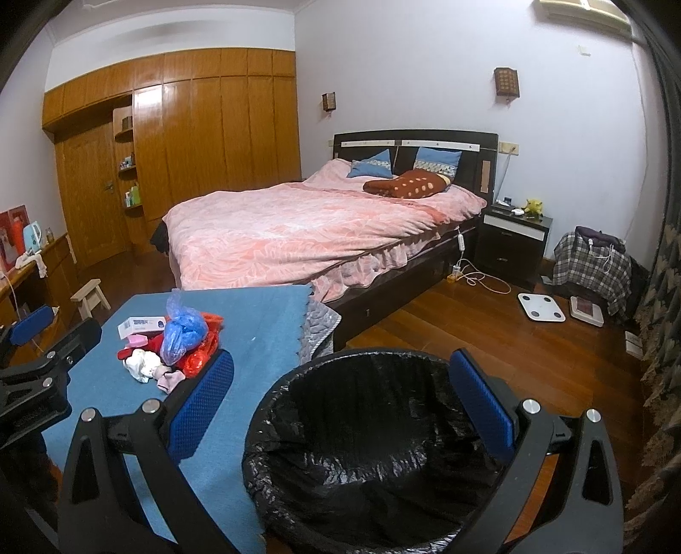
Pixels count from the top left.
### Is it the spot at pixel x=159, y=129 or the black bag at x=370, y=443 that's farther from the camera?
The spot at pixel x=159, y=129.

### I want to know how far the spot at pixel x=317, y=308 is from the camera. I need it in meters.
0.69 m.

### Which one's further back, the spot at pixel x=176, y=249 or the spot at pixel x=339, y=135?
The spot at pixel x=339, y=135.

